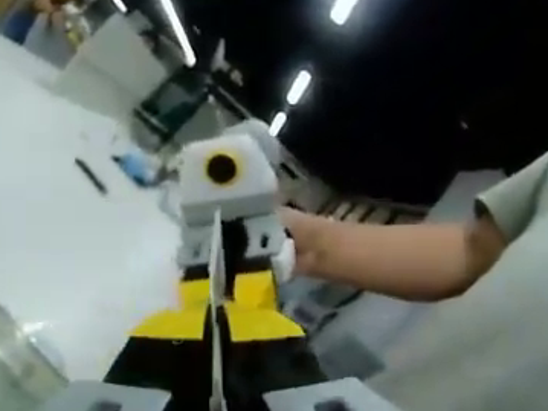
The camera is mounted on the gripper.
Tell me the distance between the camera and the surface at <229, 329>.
around 0.09 m

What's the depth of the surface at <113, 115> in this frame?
around 1.45 m

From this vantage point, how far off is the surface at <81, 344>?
around 0.29 m

